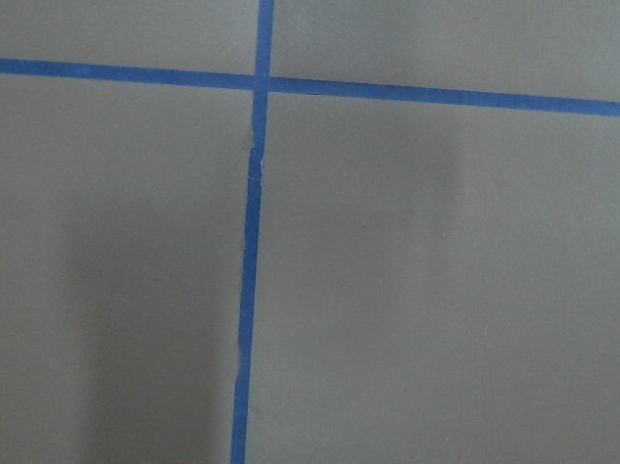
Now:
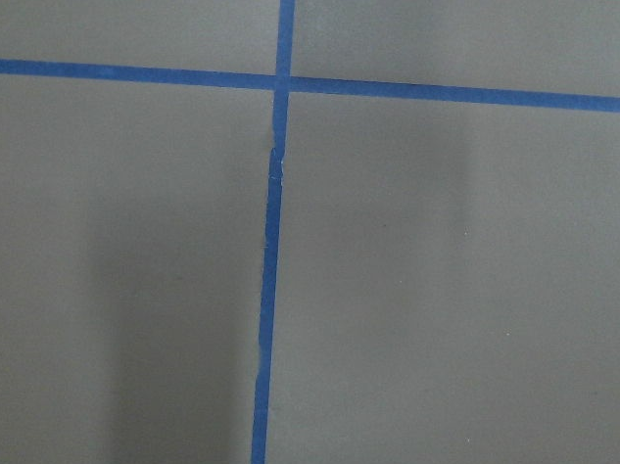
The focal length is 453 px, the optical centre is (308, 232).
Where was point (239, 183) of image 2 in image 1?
[218, 184]
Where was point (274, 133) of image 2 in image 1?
[253, 134]
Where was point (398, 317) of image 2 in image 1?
[377, 317]
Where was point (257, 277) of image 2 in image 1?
[236, 278]
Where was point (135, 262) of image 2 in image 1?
[112, 264]
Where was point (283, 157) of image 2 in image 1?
[262, 157]
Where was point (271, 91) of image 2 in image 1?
[251, 91]
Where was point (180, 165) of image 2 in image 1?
[158, 166]
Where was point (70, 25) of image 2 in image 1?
[45, 23]
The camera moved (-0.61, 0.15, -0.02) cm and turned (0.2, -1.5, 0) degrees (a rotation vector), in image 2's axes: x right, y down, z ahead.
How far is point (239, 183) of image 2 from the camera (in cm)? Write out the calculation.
Match in image 1: (218, 184)
Lens distortion: small
Without the rotation = (218, 184) rotated by (-0.2, 1.5, 0) degrees = (230, 186)
Disparity in x = 230 − 239 = -9 px, too small to triangulate
Depth ≈ 31.4 cm
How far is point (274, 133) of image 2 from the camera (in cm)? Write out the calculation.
Match in image 1: (253, 134)
Lens distortion: small
Without the rotation = (253, 134) rotated by (-0.2, 1.5, 0) degrees = (265, 136)
Disparity in x = 265 − 274 = -9 px, too small to triangulate
Depth ≈ 31.3 cm
